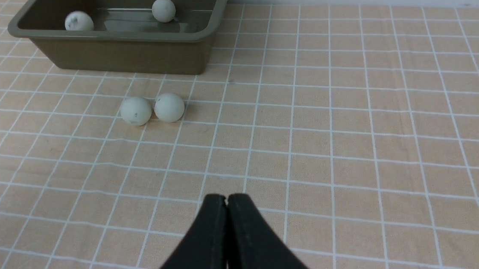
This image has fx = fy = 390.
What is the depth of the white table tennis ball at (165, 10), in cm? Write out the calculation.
True span ≈ 3.9 cm
Endpoints: (152, 10), (175, 10)
Span in pixels = 175 - 152 = 23 px
Distance from the camera = focal length * true span / span in pixels = 390 * 3.9 / 23 = 66.1 cm
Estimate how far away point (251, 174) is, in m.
0.447
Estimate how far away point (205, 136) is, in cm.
49.5
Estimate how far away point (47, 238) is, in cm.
42.7
